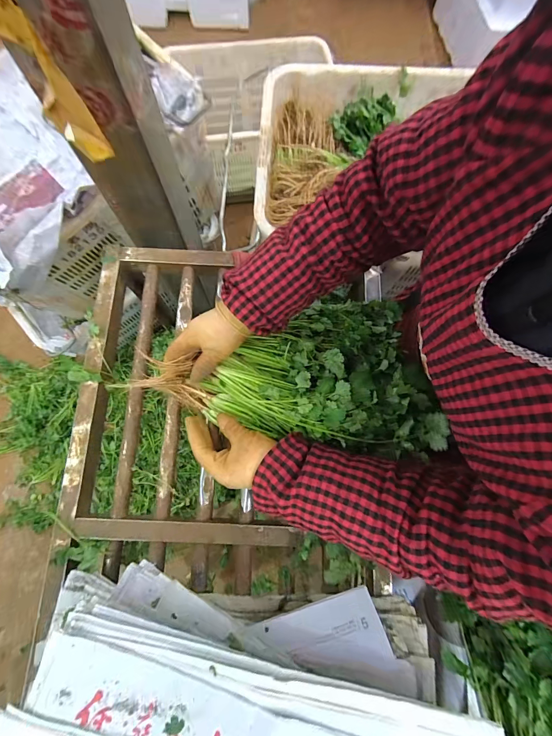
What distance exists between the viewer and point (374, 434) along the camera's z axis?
0.40 metres

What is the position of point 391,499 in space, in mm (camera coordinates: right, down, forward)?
(113, 128, 307)

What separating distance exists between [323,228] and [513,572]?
0.34 meters

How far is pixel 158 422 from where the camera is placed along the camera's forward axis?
111.1 cm

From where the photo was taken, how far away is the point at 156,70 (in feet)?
2.41

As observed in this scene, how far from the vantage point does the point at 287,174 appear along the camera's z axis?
0.76m

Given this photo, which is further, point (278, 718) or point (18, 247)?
point (18, 247)

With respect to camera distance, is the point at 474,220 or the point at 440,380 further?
the point at 440,380

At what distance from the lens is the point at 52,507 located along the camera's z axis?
1.18 meters

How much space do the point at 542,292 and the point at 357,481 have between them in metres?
0.23

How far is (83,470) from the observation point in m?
0.44

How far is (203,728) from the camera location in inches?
10.30

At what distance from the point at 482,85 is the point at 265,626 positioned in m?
0.54

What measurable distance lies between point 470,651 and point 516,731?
0.07 meters

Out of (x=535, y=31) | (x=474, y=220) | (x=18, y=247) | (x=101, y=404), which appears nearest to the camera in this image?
(x=535, y=31)

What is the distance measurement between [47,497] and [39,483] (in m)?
0.06

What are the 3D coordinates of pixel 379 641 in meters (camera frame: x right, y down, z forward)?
(0.116, 0.304, 0.350)

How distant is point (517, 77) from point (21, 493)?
5.341ft

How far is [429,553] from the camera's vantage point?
286 mm

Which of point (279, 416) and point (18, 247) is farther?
point (18, 247)

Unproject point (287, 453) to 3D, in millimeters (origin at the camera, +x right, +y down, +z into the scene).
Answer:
(14, 98, 362)

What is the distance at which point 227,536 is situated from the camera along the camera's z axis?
0.42 metres

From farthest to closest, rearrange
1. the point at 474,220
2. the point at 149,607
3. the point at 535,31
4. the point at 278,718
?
1. the point at 149,607
2. the point at 278,718
3. the point at 474,220
4. the point at 535,31
